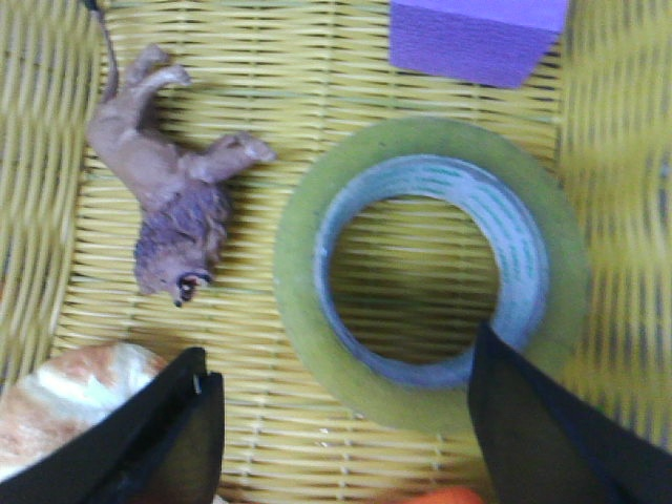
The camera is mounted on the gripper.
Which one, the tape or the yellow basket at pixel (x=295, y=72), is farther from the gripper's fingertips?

The yellow basket.

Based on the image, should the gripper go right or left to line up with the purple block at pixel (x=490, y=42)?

Right.

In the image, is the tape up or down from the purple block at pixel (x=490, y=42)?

Down.

